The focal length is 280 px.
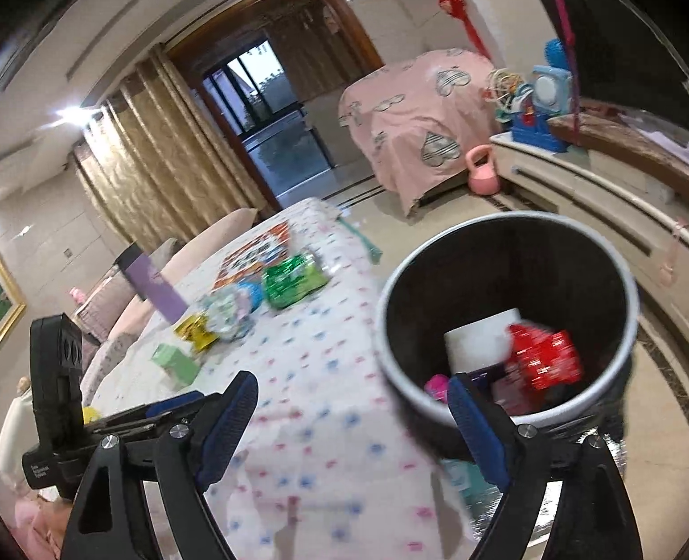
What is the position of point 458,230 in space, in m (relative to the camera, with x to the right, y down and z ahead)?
(0.112, -0.050, 0.252)

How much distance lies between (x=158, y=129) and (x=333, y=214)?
229.9 cm

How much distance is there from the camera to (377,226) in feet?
5.176

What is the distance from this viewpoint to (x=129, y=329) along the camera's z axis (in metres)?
1.512

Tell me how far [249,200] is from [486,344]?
2350 mm

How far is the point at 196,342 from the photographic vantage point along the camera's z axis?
1.128 ft

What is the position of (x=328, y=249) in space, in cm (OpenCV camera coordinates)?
(-2.4, -4.6, 40.9)

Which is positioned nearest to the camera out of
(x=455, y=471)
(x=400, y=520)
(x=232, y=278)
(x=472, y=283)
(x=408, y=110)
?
(x=400, y=520)

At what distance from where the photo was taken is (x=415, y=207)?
54.35 inches

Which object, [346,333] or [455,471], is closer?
[455,471]

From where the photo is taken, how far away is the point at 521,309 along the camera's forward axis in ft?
0.880

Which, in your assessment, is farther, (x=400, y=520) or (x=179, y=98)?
(x=179, y=98)

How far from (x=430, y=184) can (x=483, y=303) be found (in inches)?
47.04

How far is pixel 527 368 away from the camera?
17.7 centimetres

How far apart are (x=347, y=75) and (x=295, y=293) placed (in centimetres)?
362.2

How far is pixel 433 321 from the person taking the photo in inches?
10.54

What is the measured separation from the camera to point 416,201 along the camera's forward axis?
135.0 centimetres

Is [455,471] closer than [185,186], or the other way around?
[455,471]

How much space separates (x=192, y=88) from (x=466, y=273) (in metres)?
2.652

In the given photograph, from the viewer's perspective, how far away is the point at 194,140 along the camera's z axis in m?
1.868

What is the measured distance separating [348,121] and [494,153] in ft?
3.973

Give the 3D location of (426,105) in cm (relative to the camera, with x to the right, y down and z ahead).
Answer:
(42.5, -94.0, 120.2)

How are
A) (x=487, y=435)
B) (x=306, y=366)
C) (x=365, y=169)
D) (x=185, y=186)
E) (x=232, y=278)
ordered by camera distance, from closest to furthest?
(x=487, y=435) < (x=306, y=366) < (x=232, y=278) < (x=185, y=186) < (x=365, y=169)
